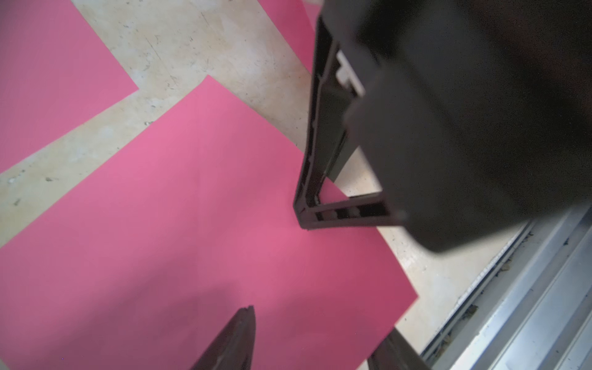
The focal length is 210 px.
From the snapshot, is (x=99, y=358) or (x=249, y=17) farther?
(x=249, y=17)

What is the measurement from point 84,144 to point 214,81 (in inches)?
3.56

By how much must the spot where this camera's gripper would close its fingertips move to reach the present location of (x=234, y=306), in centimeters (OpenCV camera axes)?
(-3.8, 1.1, 2.4)

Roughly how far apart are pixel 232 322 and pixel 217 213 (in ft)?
0.220

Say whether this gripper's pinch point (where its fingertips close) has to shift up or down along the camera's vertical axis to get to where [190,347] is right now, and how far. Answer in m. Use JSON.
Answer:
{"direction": "down", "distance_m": 0.029}

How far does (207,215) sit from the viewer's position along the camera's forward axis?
0.425ft

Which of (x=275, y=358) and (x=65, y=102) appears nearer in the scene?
(x=275, y=358)

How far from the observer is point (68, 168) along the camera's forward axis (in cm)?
12.8

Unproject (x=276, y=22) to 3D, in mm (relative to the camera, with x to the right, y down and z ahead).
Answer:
(-20, -130, 169)

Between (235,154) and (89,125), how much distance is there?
96 mm

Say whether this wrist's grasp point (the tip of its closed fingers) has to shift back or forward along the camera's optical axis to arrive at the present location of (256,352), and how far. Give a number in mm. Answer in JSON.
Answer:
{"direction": "forward", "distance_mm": 19}

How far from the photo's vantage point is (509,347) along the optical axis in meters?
0.130

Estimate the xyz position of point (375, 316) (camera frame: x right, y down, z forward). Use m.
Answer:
(0.041, 0.063, 0.112)

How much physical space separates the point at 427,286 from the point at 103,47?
0.274 metres

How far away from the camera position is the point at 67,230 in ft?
0.396

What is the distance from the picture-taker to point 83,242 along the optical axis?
0.120 meters

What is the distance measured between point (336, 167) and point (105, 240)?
13.9cm

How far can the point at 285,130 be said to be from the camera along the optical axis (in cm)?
14.9

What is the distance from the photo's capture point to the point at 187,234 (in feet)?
0.414

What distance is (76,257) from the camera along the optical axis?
4.64 inches

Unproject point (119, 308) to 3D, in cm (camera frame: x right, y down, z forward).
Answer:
(-10.1, 6.0, 11.4)

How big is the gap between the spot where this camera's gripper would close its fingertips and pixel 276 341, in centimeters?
3.7

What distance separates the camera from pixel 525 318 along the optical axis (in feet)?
0.443

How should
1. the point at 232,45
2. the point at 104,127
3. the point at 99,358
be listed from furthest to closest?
the point at 232,45 → the point at 104,127 → the point at 99,358

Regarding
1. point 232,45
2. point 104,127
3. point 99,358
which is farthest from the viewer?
point 232,45

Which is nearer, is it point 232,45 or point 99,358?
point 99,358

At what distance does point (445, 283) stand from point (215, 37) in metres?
0.235
